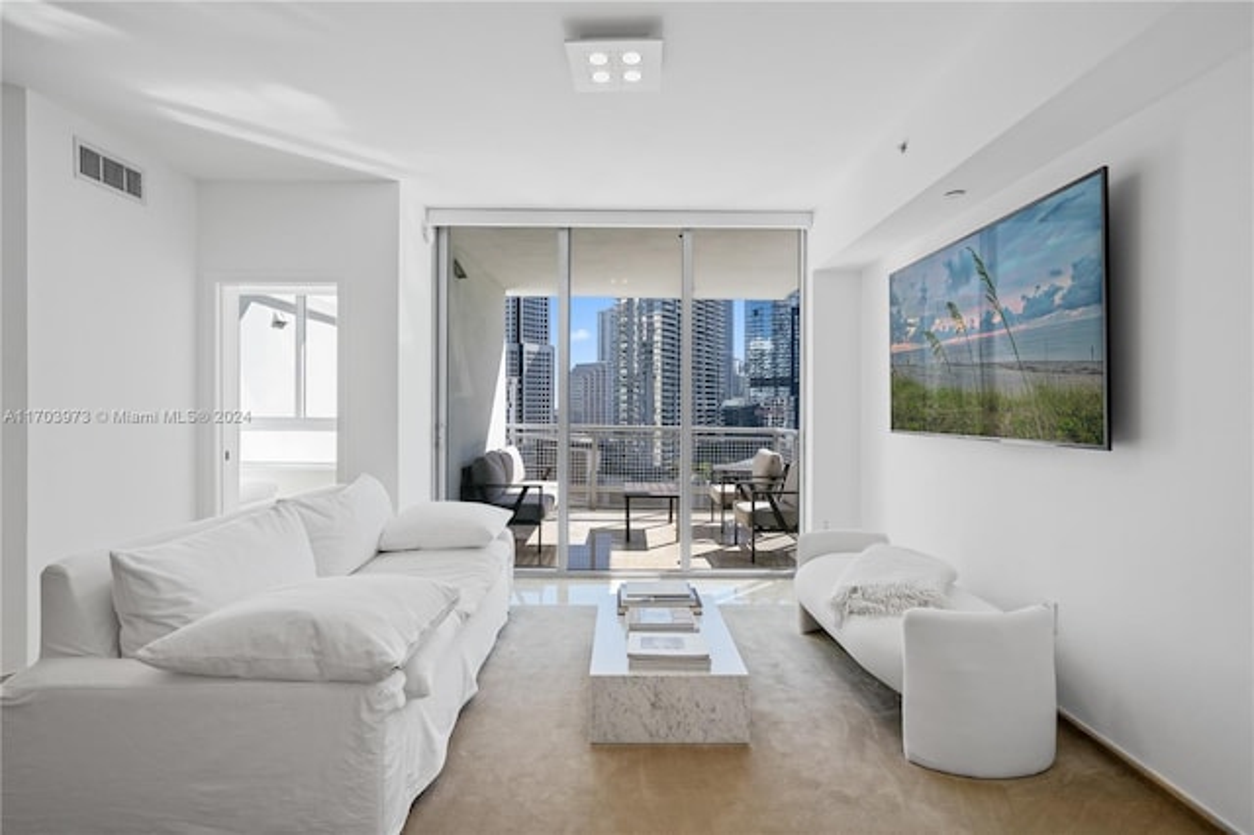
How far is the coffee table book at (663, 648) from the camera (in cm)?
259.2
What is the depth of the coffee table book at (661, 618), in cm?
301.8
